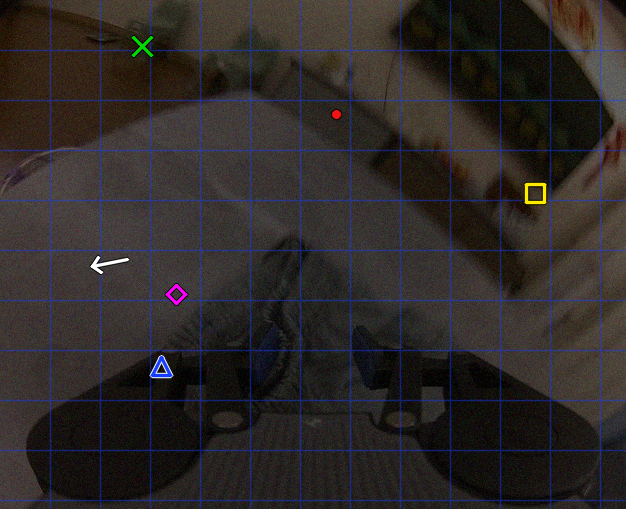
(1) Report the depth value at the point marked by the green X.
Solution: From where the picture was taken, the point marked by the green X is about 1144 mm away.
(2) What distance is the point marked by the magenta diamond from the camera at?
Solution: The z-distance from the camera to the point marked by the magenta diamond is 169 mm.
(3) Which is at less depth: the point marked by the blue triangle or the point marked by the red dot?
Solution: In the comparison between the point marked by the blue triangle and the point marked by the red dot, the closer to the camera is the point marked by the blue triangle.
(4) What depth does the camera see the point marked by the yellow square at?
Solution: The point marked by the yellow square is at a depth of 1436 mm.
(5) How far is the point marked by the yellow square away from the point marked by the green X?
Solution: The distance of the point marked by the yellow square from the point marked by the green X is about 2614 mm.
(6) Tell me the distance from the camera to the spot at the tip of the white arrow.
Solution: From where the picture was taken, the spot at the tip of the white arrow is about 141 mm away.
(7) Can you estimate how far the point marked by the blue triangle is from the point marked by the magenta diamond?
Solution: Straight-line distance, the point marked by the magenta diamond to the point marked by the blue triangle: 96 mm.
